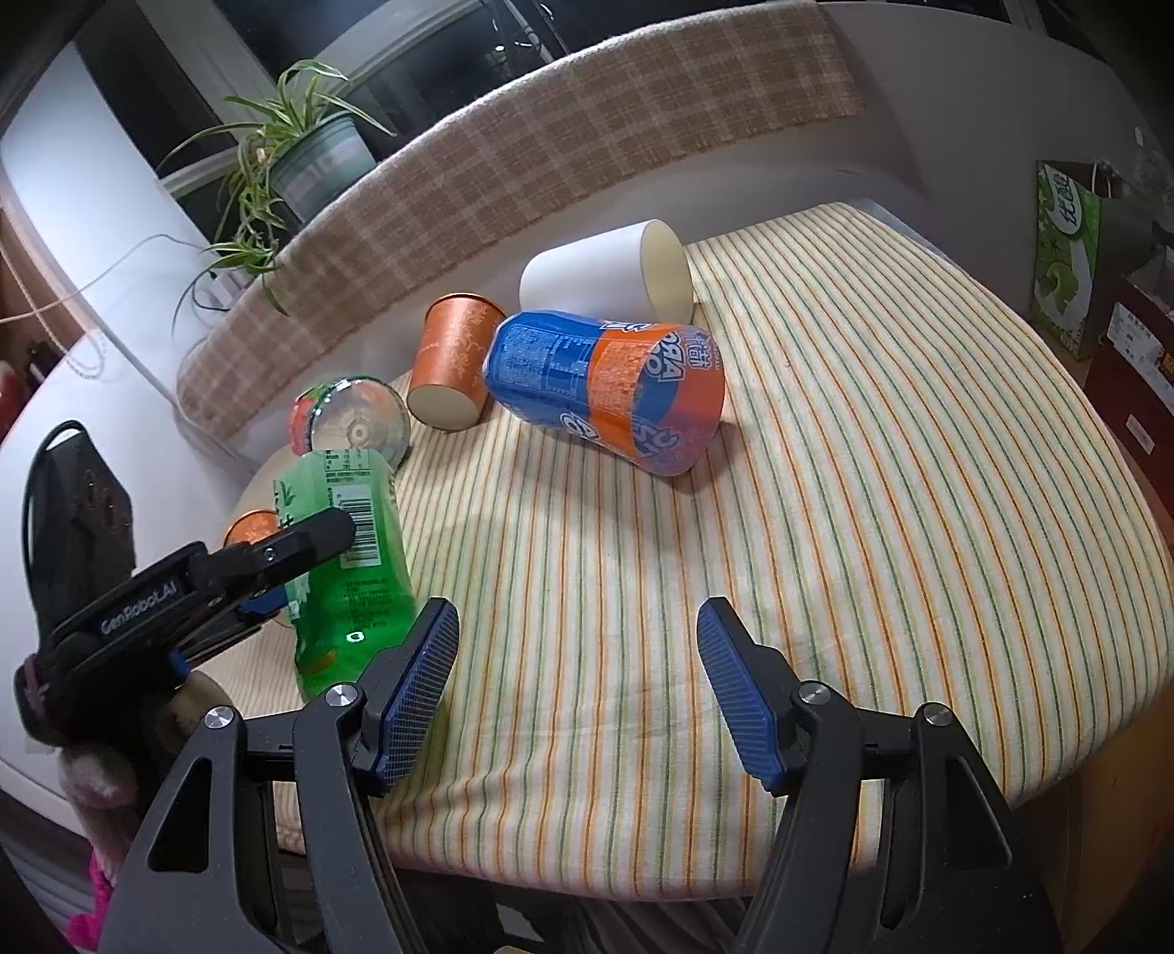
[request] Were the two exactly the same model, which would appear bigger in this gripper's view, the white cup at 629,273 or the potted plant?
[reply] The white cup
[request] Is the x-value of the potted plant larger than that of the blue-orange cup at 642,392 in the image?
[reply] No
[request] To drag the potted plant away from the centre of the photo, which way should it be pulled, left or right?
[reply] Left
[request] Which fits the blank to make this false, closer to or farther from: 'the potted plant is ___ the camera than the blue-orange cup at 642,392'?
[reply] Closer to
[request] If the cloth at 910,505 were dragged vertically to the bottom of the photo, would the bottom-left quarter contain it?
[reply] No
